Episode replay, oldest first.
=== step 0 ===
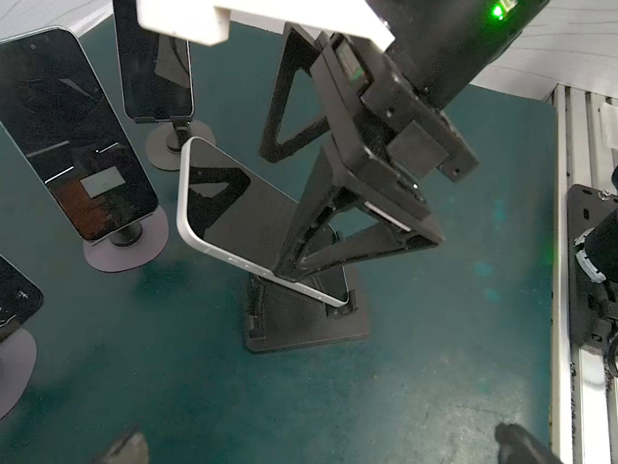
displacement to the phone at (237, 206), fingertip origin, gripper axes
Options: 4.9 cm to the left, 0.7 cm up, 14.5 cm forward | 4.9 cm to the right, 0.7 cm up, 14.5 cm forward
4.9 cm to the left, 0.7 cm up, 14.5 cm forward
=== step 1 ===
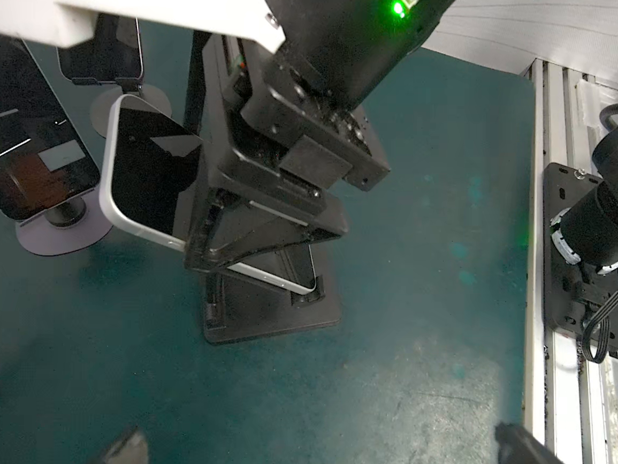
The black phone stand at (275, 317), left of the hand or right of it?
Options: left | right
left
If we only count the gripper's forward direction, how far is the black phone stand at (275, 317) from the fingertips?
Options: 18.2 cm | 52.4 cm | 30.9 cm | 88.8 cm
18.2 cm
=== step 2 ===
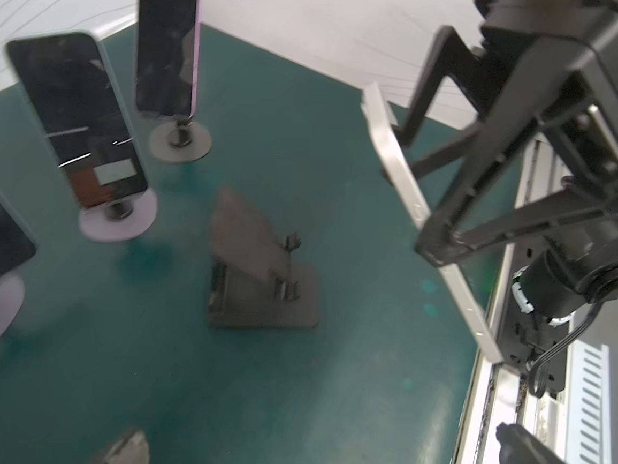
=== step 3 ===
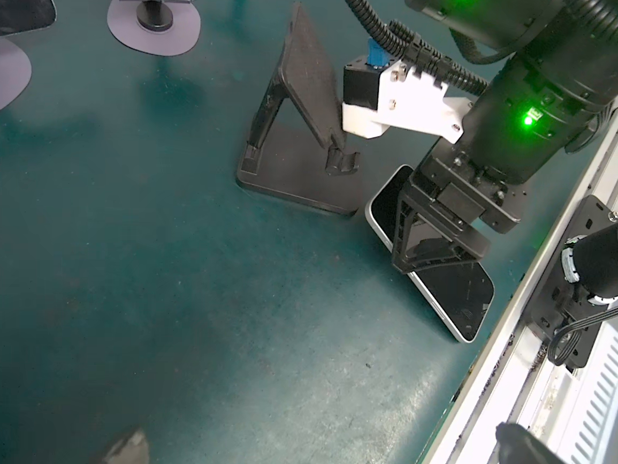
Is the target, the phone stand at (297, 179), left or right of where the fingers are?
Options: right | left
left
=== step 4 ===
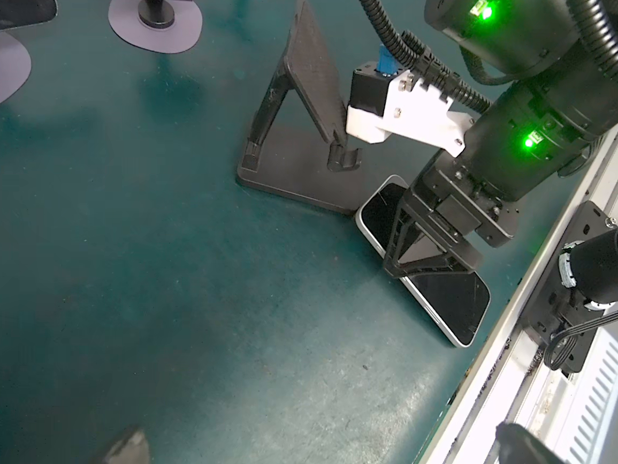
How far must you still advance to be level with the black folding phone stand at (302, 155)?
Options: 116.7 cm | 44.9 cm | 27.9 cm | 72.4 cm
27.9 cm
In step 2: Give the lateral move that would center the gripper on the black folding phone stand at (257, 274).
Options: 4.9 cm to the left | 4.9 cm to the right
4.9 cm to the left
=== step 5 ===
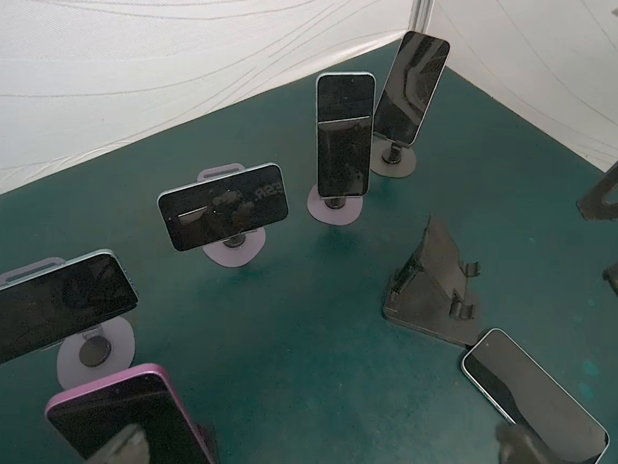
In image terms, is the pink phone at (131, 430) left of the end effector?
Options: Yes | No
Yes
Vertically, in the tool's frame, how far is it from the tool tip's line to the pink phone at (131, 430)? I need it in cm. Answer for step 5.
0.8 cm up
